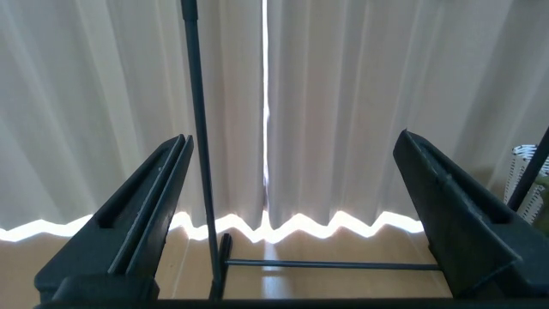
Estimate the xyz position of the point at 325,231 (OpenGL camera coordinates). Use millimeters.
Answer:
(206, -286, -1030)

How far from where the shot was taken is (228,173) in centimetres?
97.3

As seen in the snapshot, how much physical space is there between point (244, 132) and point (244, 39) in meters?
0.268

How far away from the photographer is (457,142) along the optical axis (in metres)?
0.865

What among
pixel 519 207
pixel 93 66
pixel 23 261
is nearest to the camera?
pixel 519 207

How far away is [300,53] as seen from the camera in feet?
2.444

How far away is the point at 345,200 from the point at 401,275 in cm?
29.4

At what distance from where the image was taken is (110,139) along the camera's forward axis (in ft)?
2.972

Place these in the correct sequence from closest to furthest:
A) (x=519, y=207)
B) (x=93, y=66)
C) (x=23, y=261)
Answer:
(x=519, y=207) → (x=93, y=66) → (x=23, y=261)

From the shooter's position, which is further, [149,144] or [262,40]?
[149,144]

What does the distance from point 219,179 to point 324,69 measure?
0.502 meters

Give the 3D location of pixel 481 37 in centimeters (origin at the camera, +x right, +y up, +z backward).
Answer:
(54.5, 29.9, -70.8)

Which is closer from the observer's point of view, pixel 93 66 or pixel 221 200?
pixel 93 66

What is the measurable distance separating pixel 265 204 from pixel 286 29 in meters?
0.577

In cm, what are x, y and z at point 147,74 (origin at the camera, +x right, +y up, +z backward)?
(-33.6, 22.0, -77.4)

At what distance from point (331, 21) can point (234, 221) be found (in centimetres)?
74.6

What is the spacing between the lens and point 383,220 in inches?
41.14

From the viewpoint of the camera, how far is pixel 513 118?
32.30 inches

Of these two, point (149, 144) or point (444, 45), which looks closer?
point (444, 45)

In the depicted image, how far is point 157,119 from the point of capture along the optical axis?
2.797 feet

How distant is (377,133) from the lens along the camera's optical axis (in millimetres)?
851

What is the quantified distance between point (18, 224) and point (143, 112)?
0.733 m

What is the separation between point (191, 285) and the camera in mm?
871
